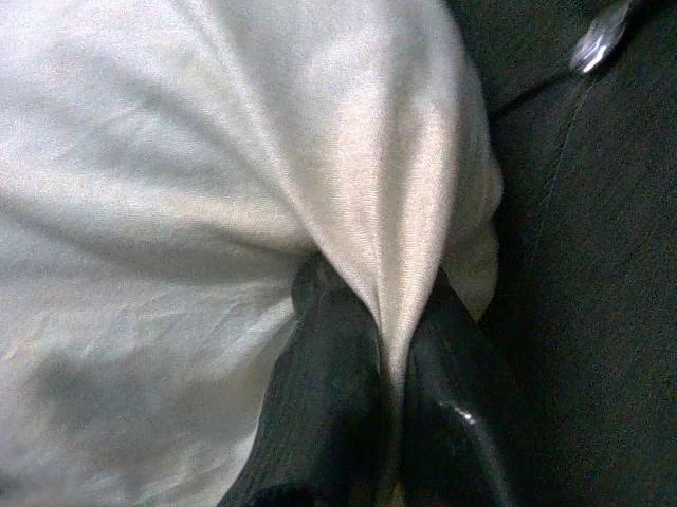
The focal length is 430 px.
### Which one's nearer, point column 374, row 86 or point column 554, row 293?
point column 374, row 86

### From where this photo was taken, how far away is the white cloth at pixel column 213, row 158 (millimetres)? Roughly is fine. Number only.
85

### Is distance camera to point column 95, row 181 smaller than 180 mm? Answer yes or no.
Yes

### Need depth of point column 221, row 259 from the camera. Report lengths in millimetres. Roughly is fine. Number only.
86

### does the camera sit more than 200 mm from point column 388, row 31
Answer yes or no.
No

